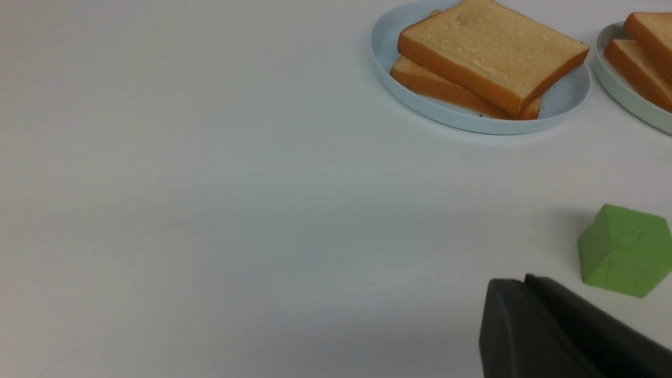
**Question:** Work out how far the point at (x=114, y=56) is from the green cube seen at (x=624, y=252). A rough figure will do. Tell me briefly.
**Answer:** Estimated: 38 centimeters.

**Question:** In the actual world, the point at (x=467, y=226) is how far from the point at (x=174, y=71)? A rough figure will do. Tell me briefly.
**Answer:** approx 25 centimeters

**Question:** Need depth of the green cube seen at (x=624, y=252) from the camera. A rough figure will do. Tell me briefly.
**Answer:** 24 centimeters.

